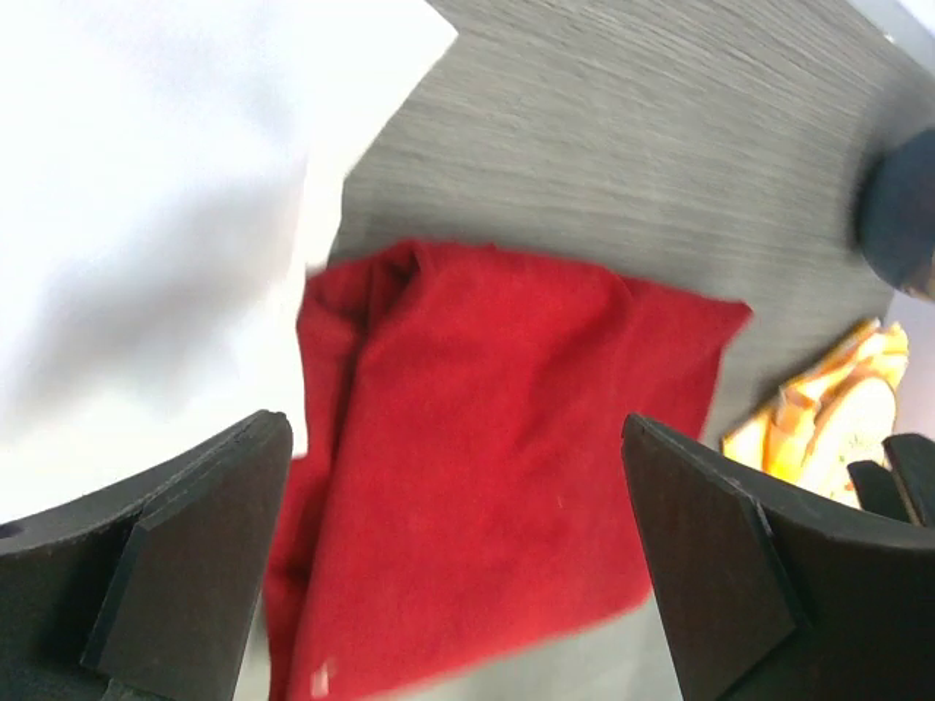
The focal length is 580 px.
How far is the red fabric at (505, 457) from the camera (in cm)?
27.2
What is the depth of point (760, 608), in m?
0.08
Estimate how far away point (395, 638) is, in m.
0.24
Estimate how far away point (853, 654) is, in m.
0.06
